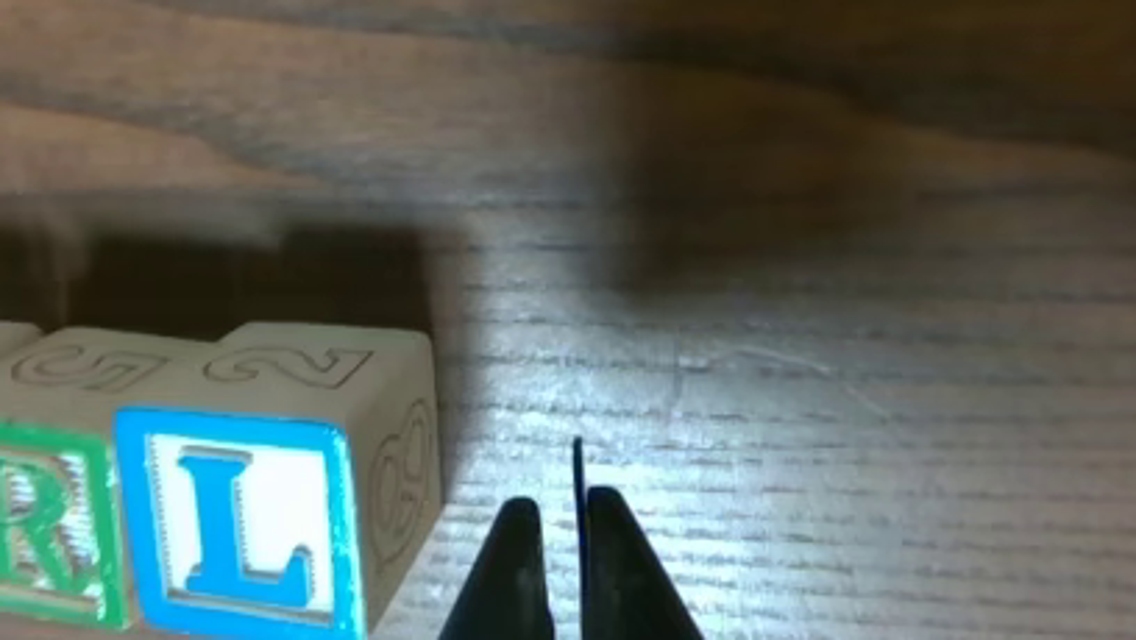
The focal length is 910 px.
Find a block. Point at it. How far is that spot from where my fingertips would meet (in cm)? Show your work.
Where the fingertips would meet: pixel (535, 572), depth: about 9.5 cm
Block: pixel (277, 438), depth: about 10.2 cm
Ahead = object depth - fingertip depth = 10.2 - 9.5 = 0.7 cm
Right of the fingertips: about -2.9 cm
Down from the fingertips: about -1.3 cm
Straight-line distance = sqrt(ahead^2 + right^2 + down^2) = sqrt(0.7^2 + (-2.9)^2 + (-1.3)^2) = 3.3 cm
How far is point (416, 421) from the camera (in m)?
0.122
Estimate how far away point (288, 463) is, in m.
0.102
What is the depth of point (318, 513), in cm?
10.4
